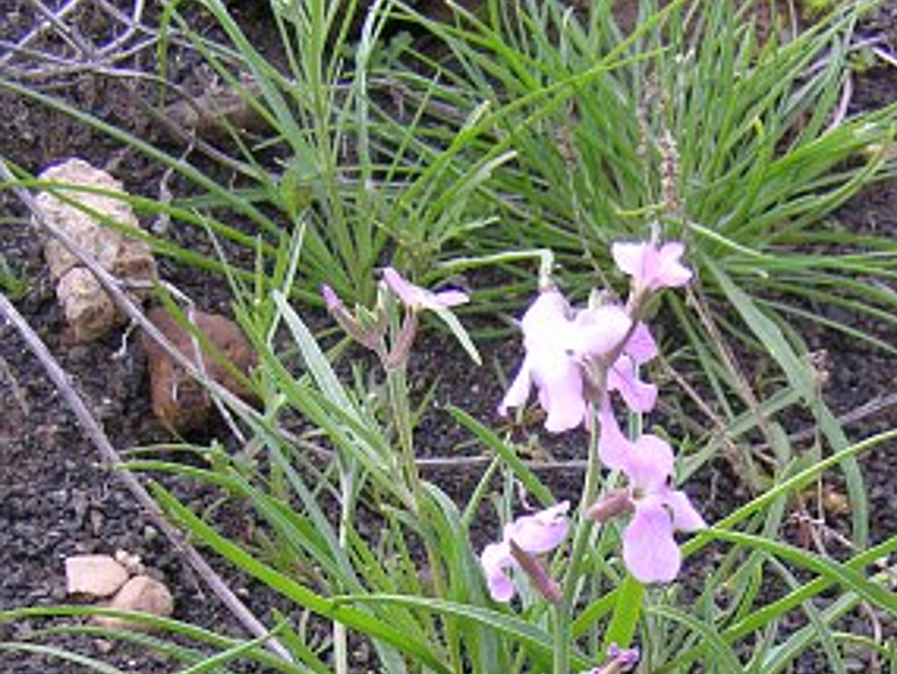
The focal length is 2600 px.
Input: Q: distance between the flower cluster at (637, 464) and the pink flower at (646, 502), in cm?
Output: 0.6 centimetres
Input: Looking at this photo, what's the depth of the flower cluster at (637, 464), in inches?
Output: 15.3 inches
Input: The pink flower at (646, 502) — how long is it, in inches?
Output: 1.1 inches
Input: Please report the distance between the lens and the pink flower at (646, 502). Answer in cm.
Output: 39.0 centimetres
